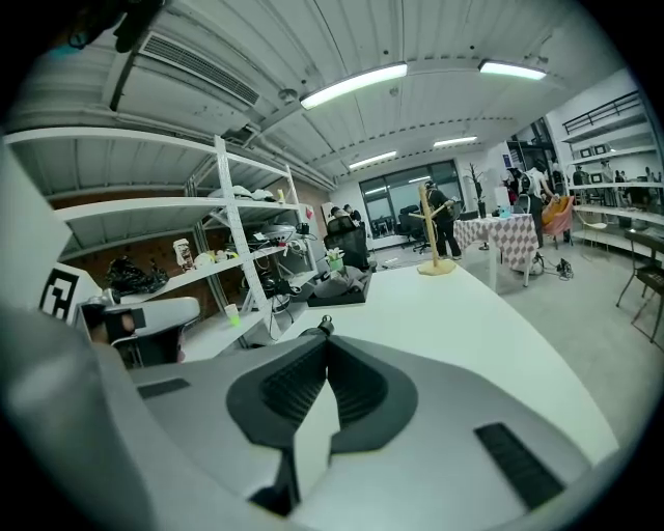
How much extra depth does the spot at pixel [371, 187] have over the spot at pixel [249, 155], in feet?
9.3 feet
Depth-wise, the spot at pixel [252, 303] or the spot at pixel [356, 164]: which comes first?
the spot at pixel [252, 303]
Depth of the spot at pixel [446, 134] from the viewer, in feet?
8.5 feet
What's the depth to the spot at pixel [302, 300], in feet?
7.2 feet
